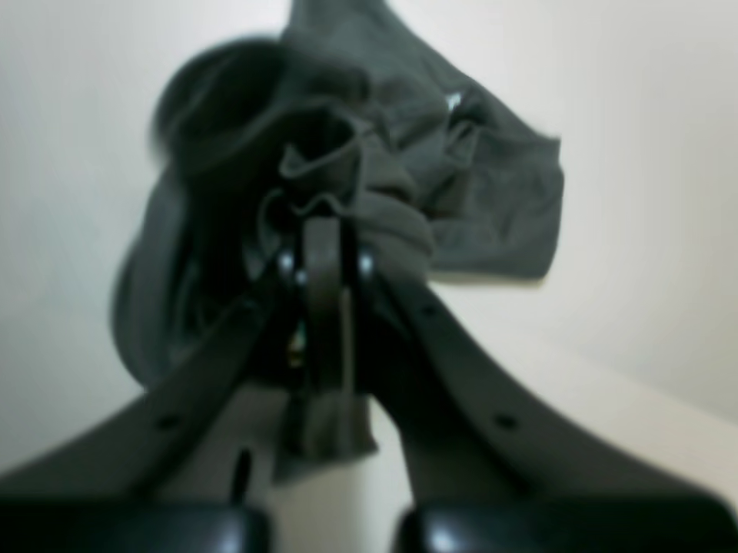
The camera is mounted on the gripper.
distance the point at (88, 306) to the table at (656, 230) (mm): 348
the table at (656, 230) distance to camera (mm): 282
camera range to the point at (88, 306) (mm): 223
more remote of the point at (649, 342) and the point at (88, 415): point at (649, 342)
